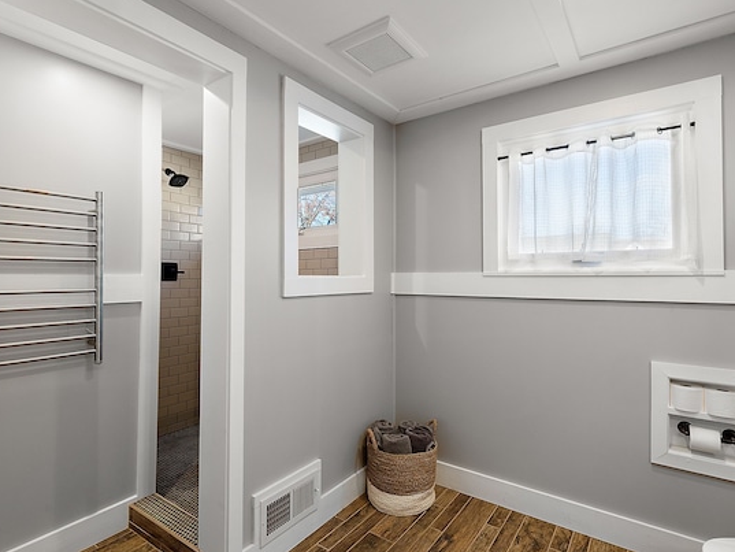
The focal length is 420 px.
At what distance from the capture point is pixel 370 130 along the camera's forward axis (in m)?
2.56

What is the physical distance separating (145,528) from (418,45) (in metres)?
2.68

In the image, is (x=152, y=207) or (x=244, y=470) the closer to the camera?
(x=244, y=470)

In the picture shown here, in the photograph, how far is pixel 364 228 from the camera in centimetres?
253

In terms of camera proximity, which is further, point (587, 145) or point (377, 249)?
point (377, 249)

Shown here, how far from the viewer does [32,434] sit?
6.28ft

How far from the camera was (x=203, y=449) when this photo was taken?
186 cm

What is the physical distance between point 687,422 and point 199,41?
103 inches

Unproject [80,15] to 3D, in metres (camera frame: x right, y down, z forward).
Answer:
(-0.92, -0.83, 1.37)

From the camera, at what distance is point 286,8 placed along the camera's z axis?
1652mm

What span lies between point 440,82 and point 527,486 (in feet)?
7.29

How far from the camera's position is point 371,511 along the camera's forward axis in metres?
2.33

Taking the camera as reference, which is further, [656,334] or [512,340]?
[512,340]

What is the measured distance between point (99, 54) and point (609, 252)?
263cm

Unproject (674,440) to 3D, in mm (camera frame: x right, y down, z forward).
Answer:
(1399, 749, 1905)

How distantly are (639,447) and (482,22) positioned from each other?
2.02 meters

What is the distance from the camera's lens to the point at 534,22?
171 centimetres

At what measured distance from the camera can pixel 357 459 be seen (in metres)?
2.50

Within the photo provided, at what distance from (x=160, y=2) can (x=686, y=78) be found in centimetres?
218

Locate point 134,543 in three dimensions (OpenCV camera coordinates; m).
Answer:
(-1.15, 1.32, 2.10)

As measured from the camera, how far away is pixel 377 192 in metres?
2.64
